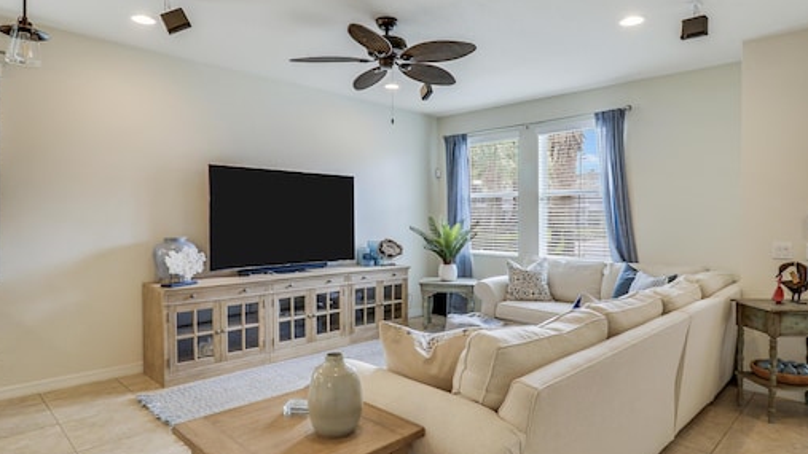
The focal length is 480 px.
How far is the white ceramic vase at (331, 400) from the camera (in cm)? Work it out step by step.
Endpoints: (336, 351), (335, 438)
Actual span ≈ 27.4 cm
Span in pixels = √((336 − 335)² + (438 − 351)²) = 87 px
Depth = focal length × actual span ÷ span in pixels = 480 × 27.4 ÷ 87 = 151.2 cm
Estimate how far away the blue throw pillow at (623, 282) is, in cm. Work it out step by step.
Endpoints: (628, 262), (615, 298)
Actual span ≈ 35.5 cm
Span in pixels = √((628 − 615)² + (298 − 262)²) = 38 px
Depth = focal length × actual span ÷ span in pixels = 480 × 35.5 ÷ 38 = 448.4 cm
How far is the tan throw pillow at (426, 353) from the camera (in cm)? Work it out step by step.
Endpoints: (379, 331), (474, 331)
Actual span ≈ 37.6 cm
Span in pixels = 474 − 379 = 95 px
Depth = focal length × actual span ÷ span in pixels = 480 × 37.6 ÷ 95 = 190.0 cm
